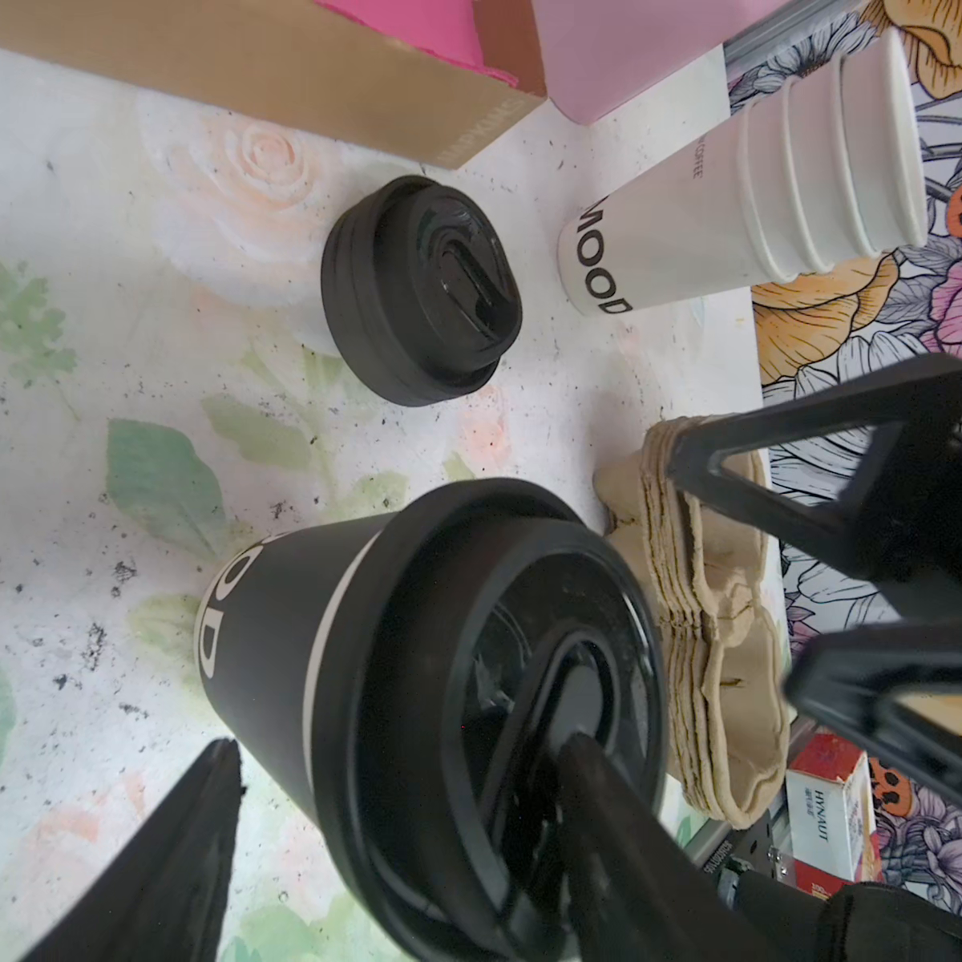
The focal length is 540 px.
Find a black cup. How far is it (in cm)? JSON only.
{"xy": [412, 646], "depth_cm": 8.7}
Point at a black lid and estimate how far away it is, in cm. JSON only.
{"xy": [422, 302], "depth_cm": 20.4}
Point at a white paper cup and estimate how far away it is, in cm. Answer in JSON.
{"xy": [877, 82], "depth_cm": 22.0}
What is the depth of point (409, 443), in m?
0.25
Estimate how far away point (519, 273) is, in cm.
31.5
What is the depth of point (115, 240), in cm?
17.5
